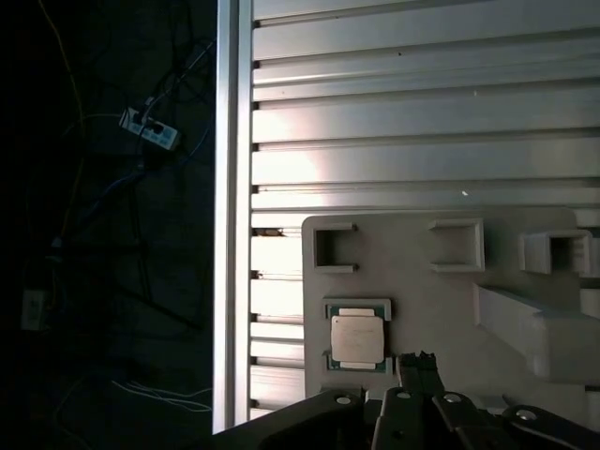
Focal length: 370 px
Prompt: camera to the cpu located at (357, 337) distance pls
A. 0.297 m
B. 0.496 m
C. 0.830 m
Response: A

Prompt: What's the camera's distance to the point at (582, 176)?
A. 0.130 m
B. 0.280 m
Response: B

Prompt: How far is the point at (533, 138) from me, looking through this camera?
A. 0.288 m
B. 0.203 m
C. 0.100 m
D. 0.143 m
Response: A

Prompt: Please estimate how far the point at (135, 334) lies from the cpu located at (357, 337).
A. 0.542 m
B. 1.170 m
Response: B

